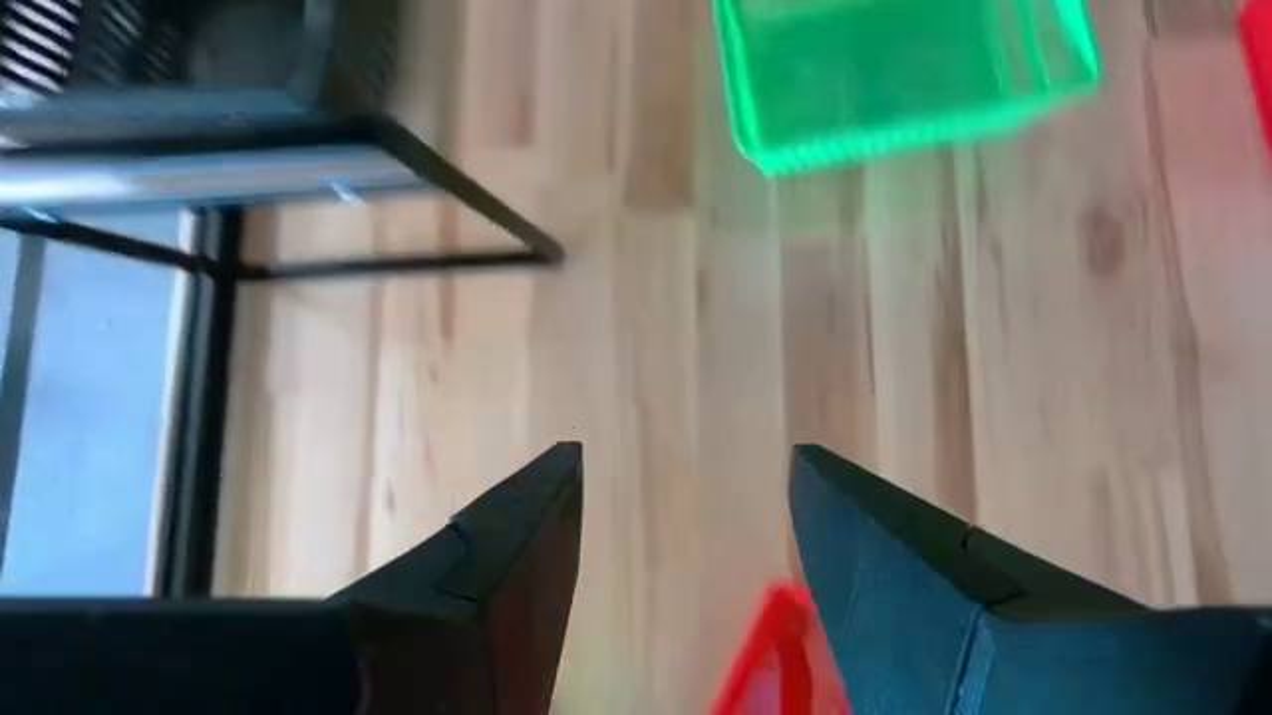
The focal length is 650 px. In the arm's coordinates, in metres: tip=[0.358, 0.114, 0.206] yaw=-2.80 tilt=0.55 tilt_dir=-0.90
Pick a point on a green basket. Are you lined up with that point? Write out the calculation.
Green basket: at (863, 78)
Where the gripper would land: (747, 473)
Error right in the picture ≈ 0.067 m
Error up in the picture ≈ 0.203 m
Picture right, in the arm's axes = (cos(yaw), sin(yaw)) = (cos(-2.80), sin(-2.80)) = (-0.942, -0.335)
Picture up, in the arm's axes = (-sin(yaw), cos(yaw)) = (0.335, -0.942)
Move = error right · picture right + error up · picture up = 0.067 · (-0.942, -0.335) + 0.203 · (0.335, -0.942) = (0.005, -0.214) m
Target = tip + move = (0.358, 0.114) + (0.005, -0.214) = (0.363, -0.100) m
Length of the move = √(0.005² + (-0.214)²) = 0.214 m
Lined up (within 0.02 m)? 0.214 ≥ 0.02, so no
